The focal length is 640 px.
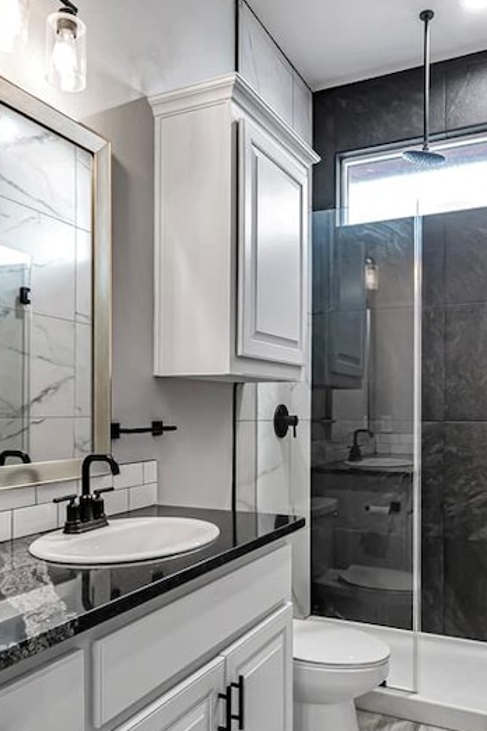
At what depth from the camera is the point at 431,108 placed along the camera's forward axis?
3.23m

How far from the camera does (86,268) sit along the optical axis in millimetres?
1831

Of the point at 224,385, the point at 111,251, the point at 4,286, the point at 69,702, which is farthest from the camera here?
the point at 224,385

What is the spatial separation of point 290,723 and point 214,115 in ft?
5.97

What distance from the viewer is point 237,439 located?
258 cm

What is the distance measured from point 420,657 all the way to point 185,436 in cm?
160

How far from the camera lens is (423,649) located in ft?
9.64

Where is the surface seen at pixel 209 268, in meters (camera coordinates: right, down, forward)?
(-0.10, -0.29, 2.01)

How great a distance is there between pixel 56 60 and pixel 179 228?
56 cm

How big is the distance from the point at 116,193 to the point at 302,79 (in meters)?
1.83

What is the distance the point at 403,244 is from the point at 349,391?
2.33 feet

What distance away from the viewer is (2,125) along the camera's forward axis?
5.20ft

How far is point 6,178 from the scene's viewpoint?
1.59 m

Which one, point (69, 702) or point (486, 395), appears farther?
point (486, 395)

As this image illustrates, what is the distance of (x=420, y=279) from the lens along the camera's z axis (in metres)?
2.96

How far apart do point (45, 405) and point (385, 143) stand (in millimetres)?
2396

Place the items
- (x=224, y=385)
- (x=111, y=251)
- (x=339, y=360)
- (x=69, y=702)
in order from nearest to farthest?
1. (x=69, y=702)
2. (x=111, y=251)
3. (x=224, y=385)
4. (x=339, y=360)

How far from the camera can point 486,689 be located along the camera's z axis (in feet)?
8.45

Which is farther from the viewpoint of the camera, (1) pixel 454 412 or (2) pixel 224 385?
(1) pixel 454 412

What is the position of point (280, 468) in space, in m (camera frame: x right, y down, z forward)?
(0.17, 0.47, 2.91)

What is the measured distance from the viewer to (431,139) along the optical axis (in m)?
3.22

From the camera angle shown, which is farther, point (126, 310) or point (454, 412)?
point (454, 412)

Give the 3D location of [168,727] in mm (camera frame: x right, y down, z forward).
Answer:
(-146, 714, 1240)
